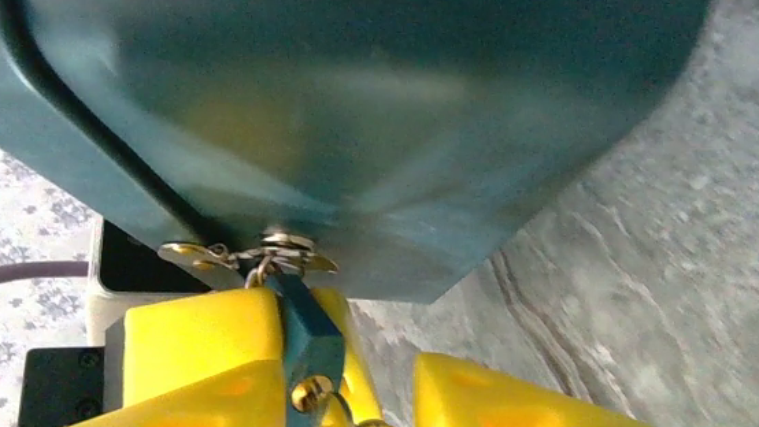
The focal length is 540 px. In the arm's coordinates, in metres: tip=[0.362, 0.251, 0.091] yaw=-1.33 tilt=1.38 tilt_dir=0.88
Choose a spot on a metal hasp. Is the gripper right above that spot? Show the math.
Metal hasp: pixel (259, 252)
Spot straight below the gripper: (675, 386)
Gap right in the picture ~ -0.015 m
Gap up in the picture ~ 0.028 m
Picture right, in the arm's axes = (cos(yaw), sin(yaw)) = (cos(-1.33), sin(-1.33)) = (0.238, -0.971)
Picture up, in the arm's axes = (-sin(yaw), cos(yaw)) = (0.971, 0.238)
Move = gap right * picture right + gap up * picture up = -0.015 * (0.238, -0.971) + 0.028 * (0.971, 0.238) = (0.024, 0.021) m
Target = tip + move = (0.362, 0.251) + (0.024, 0.021) = (0.386, 0.272) m
Length of the move = sqrt(0.024**2 + 0.021**2) = 0.032 m
Lined up (within 0.02 m)? 0.032 >= 0.02, so no
